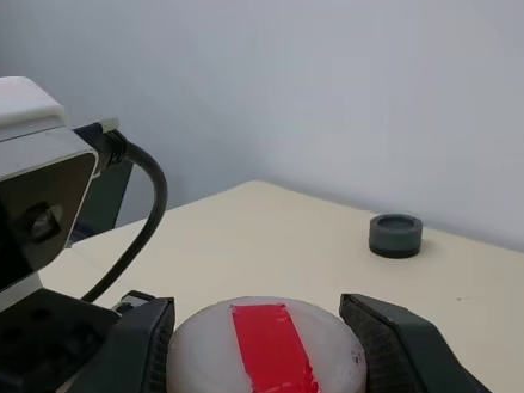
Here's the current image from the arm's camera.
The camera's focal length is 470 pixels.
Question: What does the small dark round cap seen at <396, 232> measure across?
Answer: 6.1 cm

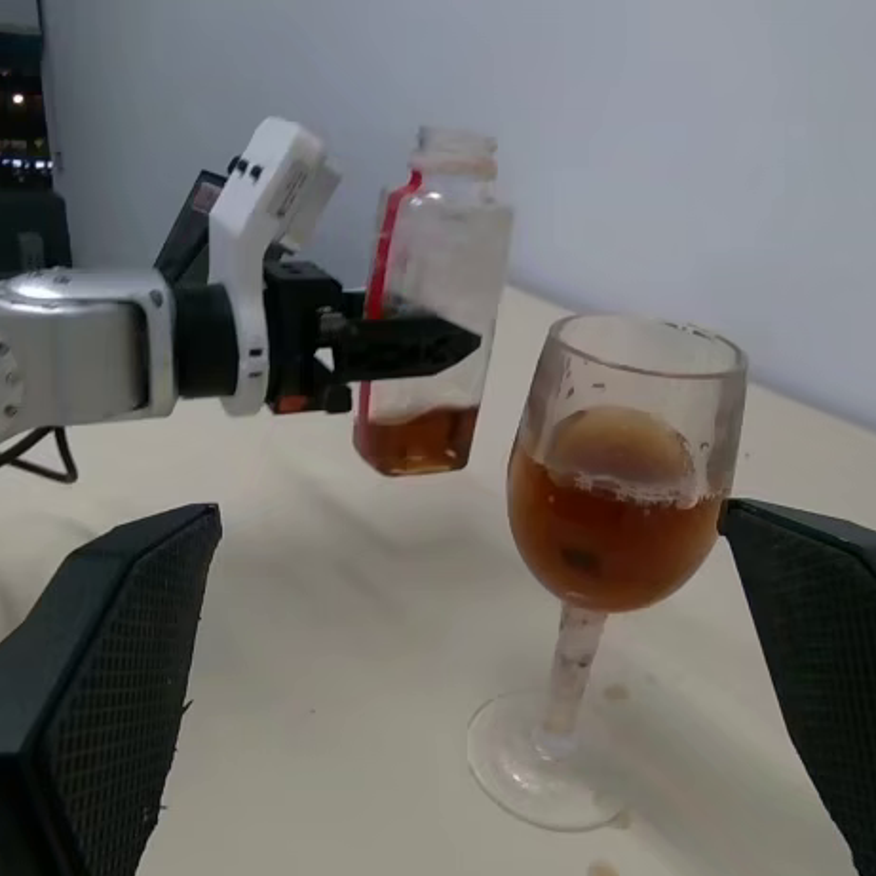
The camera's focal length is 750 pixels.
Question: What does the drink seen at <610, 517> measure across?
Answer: 5.8 cm

